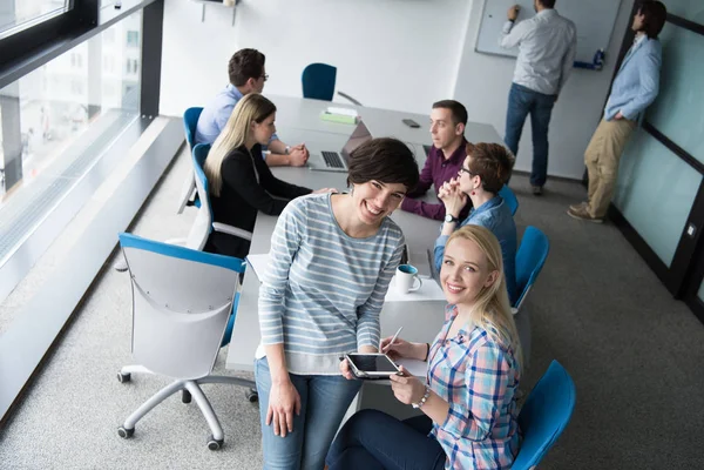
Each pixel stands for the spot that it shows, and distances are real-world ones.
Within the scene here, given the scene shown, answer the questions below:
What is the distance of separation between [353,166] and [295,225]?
25 cm

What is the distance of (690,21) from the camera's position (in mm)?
5363

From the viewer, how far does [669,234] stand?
210 inches

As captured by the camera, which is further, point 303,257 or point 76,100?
point 76,100

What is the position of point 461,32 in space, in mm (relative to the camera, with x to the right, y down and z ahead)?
(1018, -1878, 6734)

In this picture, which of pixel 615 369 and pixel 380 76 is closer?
pixel 615 369

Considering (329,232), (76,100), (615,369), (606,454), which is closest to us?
(329,232)

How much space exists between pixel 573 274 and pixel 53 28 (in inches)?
145

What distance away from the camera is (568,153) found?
7.03 metres

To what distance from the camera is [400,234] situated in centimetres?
230

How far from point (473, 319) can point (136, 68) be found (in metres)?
5.28

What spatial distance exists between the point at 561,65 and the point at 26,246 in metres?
4.44

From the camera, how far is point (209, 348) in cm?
280

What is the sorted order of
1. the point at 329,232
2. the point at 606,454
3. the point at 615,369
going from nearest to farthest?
the point at 329,232 < the point at 606,454 < the point at 615,369

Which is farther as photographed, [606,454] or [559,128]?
[559,128]

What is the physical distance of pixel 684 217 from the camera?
5.13m

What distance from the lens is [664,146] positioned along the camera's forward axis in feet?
18.4

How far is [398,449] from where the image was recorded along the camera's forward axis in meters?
2.34

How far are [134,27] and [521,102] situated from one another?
135 inches

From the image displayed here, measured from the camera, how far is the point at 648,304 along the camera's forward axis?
486cm

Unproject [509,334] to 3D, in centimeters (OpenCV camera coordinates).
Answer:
(48, 30, 219)

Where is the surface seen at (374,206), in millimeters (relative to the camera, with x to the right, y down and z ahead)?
(67, -84, 2129)

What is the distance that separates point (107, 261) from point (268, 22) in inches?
127
